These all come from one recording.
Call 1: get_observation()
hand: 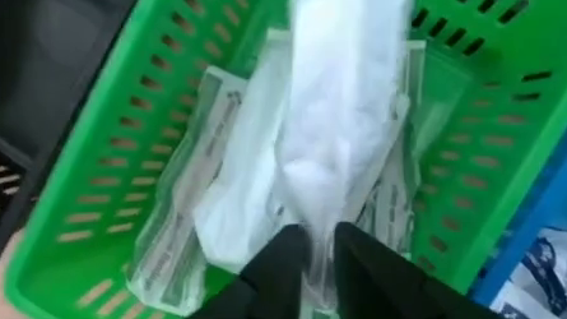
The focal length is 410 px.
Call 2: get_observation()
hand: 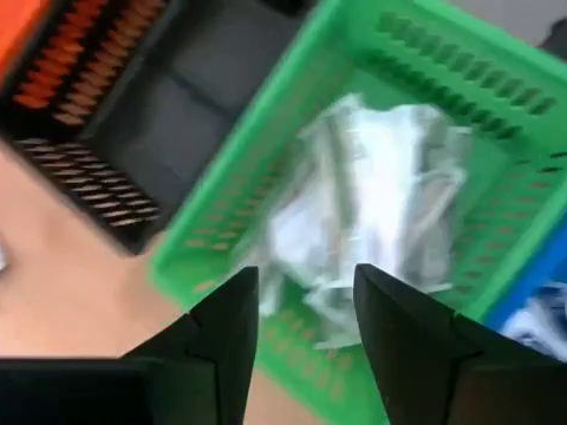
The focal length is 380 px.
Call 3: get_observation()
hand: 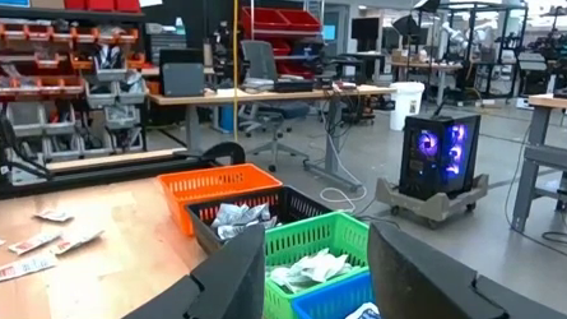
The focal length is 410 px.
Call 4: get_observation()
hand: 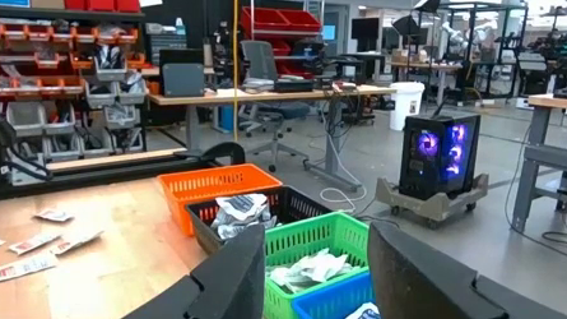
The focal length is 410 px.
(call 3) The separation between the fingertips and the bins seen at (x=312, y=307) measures 23 centimeters.
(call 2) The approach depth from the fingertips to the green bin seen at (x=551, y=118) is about 5 centimeters.
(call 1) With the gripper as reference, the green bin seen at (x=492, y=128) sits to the right.
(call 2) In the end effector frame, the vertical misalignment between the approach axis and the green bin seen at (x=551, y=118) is 4 centimeters up.
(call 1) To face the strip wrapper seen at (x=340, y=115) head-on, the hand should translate 1 centimeter right and 3 centimeters up.
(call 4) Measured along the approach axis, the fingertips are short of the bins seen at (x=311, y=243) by 31 centimeters.
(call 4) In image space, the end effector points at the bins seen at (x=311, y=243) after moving down.
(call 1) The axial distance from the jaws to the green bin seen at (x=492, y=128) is 3 centimeters.
